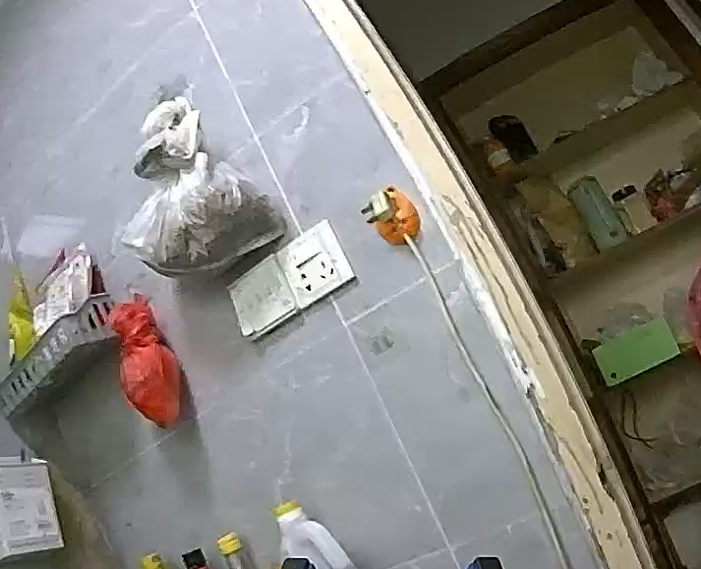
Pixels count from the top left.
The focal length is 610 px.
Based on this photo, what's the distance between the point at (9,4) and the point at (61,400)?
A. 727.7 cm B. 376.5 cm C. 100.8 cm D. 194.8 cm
C.
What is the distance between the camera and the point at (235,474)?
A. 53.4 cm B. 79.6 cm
B.
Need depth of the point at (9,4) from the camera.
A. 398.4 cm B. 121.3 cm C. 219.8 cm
B.
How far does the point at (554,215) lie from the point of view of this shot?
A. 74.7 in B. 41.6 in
A.
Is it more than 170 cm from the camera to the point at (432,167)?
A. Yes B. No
B.
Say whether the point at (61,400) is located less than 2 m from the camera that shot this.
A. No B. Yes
B.
